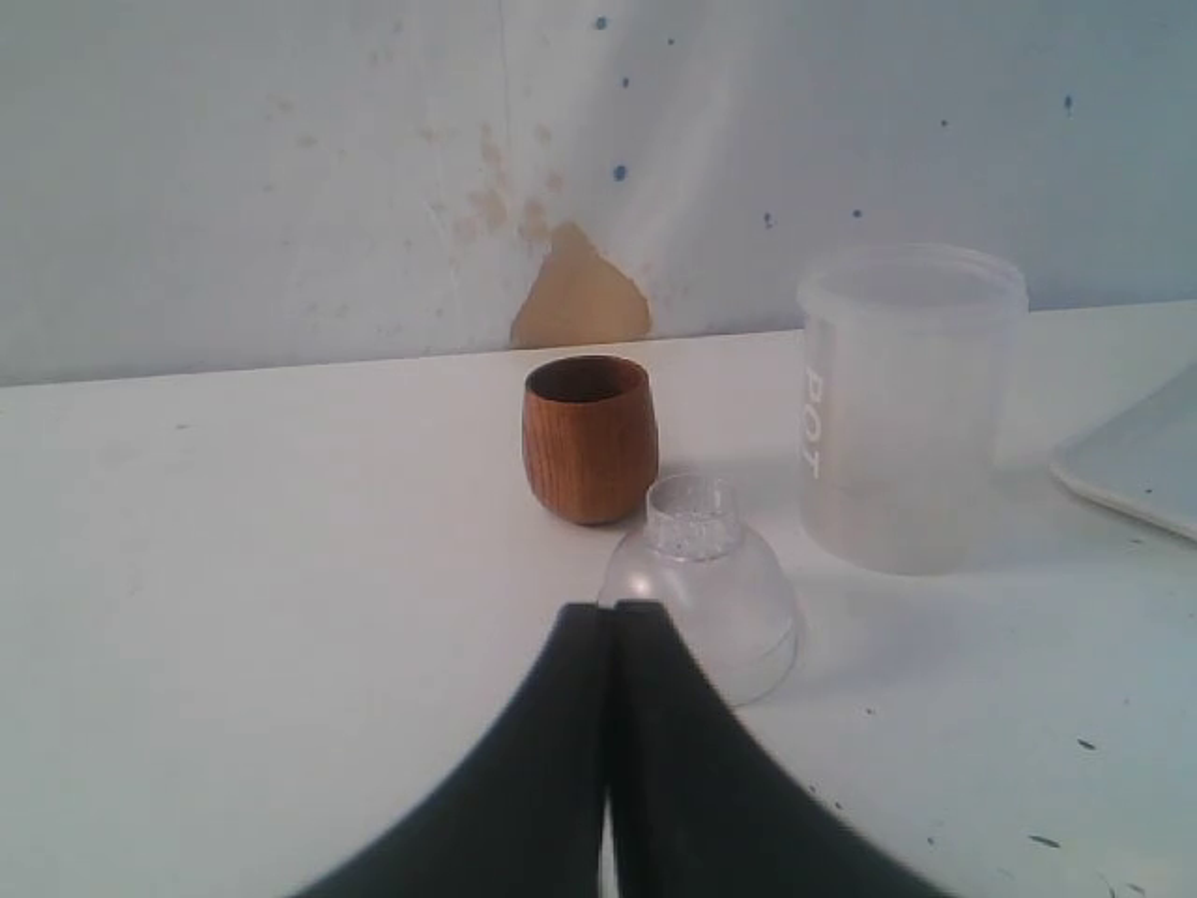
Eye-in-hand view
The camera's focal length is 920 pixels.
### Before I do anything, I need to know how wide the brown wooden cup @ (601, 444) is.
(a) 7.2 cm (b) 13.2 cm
a

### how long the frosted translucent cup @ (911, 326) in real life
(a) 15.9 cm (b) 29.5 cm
a

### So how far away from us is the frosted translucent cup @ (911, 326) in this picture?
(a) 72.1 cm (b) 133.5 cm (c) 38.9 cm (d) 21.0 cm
c

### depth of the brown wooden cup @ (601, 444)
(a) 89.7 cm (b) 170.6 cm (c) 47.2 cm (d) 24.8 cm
c

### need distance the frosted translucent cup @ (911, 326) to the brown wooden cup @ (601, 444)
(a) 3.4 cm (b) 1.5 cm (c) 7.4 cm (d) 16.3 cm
d

